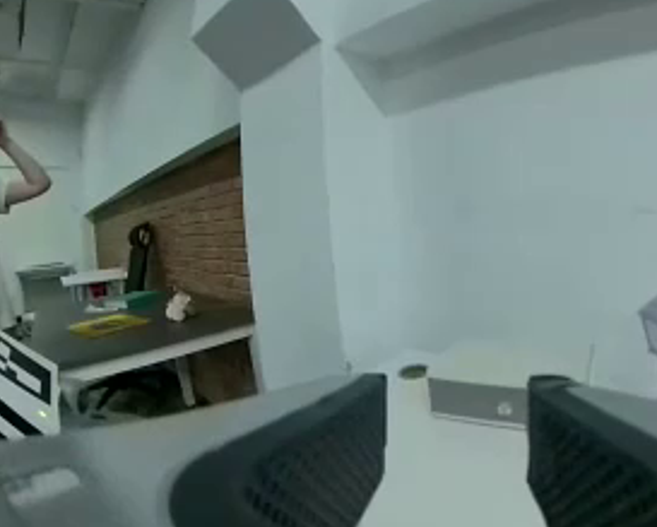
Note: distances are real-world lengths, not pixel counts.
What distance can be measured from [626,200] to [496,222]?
268 millimetres

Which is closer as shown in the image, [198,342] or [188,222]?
[198,342]

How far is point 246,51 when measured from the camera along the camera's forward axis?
2.987 ft

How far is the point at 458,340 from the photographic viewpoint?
2.668 ft

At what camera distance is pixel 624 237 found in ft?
1.619

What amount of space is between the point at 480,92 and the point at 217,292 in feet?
5.071

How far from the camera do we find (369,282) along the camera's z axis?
0.859 metres

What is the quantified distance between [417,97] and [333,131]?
0.729ft

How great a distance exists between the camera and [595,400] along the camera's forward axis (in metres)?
0.078

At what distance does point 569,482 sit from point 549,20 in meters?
0.777

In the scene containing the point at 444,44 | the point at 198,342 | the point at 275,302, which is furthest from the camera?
the point at 198,342

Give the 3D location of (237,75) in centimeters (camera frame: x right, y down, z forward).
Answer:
(-29.5, -53.1, 101.9)

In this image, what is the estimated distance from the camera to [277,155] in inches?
36.64

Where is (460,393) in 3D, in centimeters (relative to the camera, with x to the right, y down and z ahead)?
(18.0, 19.4, 50.0)

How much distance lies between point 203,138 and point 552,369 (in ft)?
4.887

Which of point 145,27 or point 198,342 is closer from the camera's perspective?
point 198,342

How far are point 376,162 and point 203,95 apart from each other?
3.314 ft

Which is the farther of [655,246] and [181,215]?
[181,215]

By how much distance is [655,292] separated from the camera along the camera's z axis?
1.527ft

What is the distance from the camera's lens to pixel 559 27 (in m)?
0.504

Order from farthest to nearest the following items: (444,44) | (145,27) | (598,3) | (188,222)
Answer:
(145,27) → (188,222) → (444,44) → (598,3)

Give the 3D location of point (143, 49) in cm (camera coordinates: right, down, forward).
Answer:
(-140.5, -140.9, 235.0)

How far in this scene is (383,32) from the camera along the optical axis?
695 millimetres
